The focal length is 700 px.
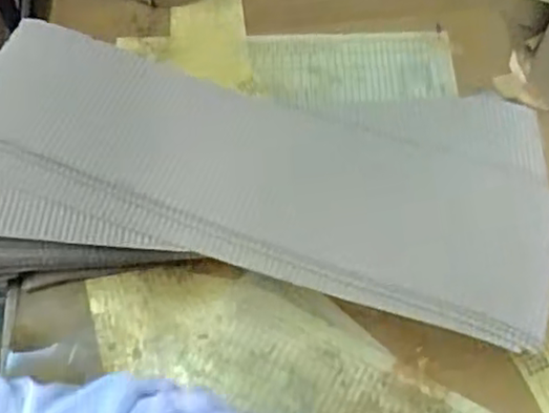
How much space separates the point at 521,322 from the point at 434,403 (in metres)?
0.107

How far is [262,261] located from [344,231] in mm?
53

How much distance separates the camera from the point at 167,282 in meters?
0.521

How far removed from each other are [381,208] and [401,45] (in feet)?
0.756

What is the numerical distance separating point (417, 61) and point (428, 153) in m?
0.190

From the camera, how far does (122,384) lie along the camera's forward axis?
39.8 cm

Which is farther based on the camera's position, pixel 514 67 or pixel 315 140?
pixel 514 67

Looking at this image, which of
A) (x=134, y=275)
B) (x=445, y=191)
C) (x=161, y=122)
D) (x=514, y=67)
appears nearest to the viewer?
(x=445, y=191)

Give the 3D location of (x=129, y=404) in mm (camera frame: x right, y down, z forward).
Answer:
(-76, 103, 386)

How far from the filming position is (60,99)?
0.481 meters

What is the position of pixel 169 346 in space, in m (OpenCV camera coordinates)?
(-0.072, 0.095, 0.502)

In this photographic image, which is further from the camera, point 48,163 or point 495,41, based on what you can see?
point 495,41

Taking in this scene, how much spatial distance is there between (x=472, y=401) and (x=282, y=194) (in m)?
0.188

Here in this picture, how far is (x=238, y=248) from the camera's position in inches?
17.23

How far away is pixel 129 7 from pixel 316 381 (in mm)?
369

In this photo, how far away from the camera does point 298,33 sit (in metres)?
0.621

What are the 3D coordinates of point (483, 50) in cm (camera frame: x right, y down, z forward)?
(18.4, -13.7, 59.5)

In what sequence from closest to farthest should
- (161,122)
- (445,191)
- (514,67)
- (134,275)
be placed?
(445,191), (161,122), (134,275), (514,67)

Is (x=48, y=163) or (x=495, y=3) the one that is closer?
(x=48, y=163)

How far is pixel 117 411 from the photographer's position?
0.379 meters

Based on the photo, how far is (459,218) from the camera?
0.420m

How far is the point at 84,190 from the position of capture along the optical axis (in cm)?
45.8

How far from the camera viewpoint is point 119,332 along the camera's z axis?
0.508 meters
